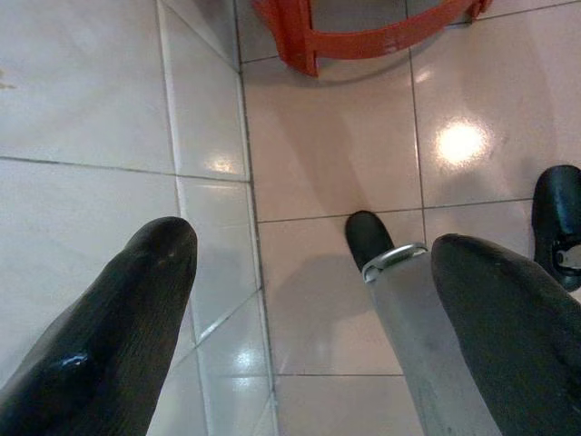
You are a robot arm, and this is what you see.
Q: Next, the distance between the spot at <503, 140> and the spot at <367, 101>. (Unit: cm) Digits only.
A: 22.0
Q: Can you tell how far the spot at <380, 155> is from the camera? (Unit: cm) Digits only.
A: 60.7
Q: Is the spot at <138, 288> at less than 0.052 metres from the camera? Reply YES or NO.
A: NO
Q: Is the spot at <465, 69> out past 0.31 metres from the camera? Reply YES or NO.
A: YES
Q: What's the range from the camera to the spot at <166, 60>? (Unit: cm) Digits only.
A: 38.7
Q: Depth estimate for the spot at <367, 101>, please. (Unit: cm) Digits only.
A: 60.4
